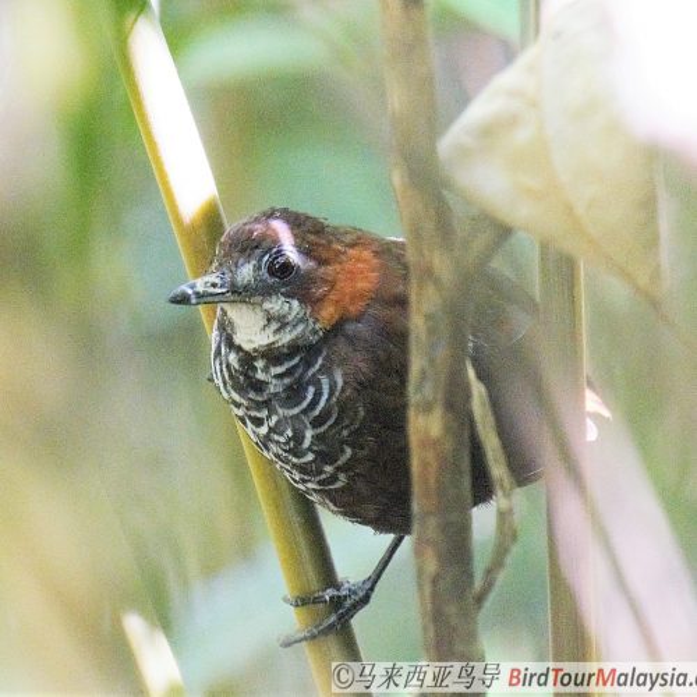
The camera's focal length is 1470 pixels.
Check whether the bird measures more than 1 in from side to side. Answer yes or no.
Yes
